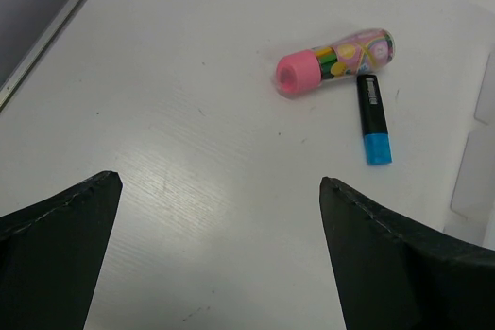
Q: Would a 5.4 cm slot accommodate the blue-capped black marker widthwise?
A: No B: Yes
A: B: Yes
Q: What's the end-to-end length of the blue-capped black marker?
A: 10 cm B: 20 cm
A: A: 10 cm
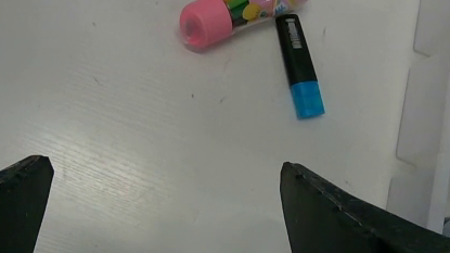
Q: What's the end-to-end length of the blue-capped marker?
A: 3 cm B: 5 cm C: 1 cm D: 10 cm
A: D: 10 cm
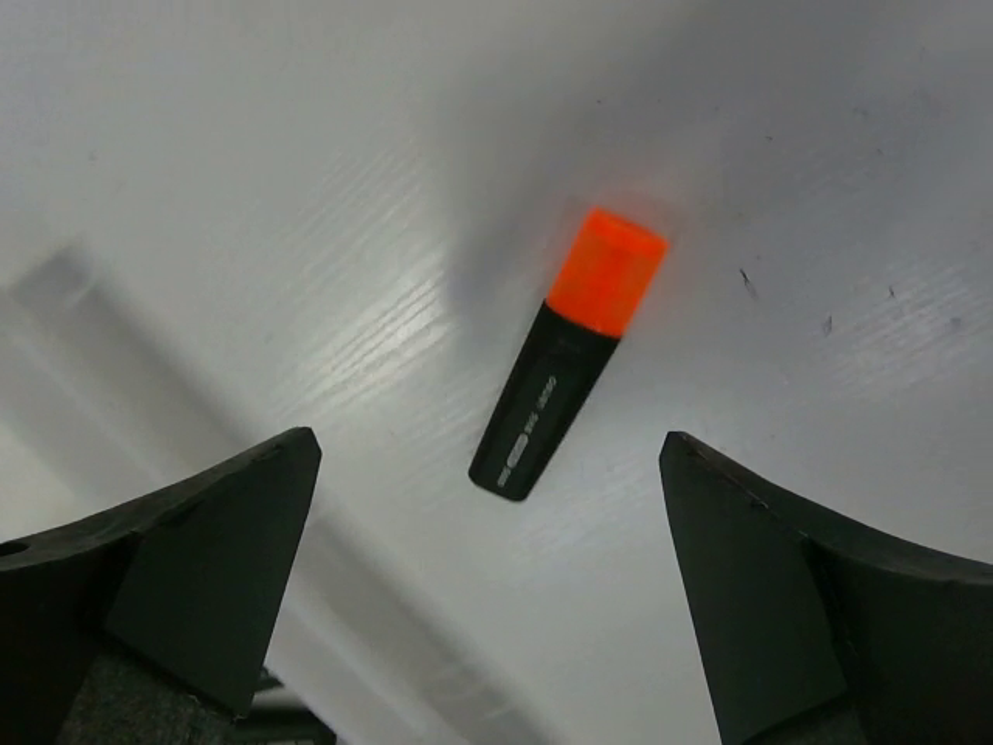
Q: What's the end-to-end length of the short orange-capped black marker?
A: 4 cm B: 10 cm C: 5 cm D: 7 cm
A: B: 10 cm
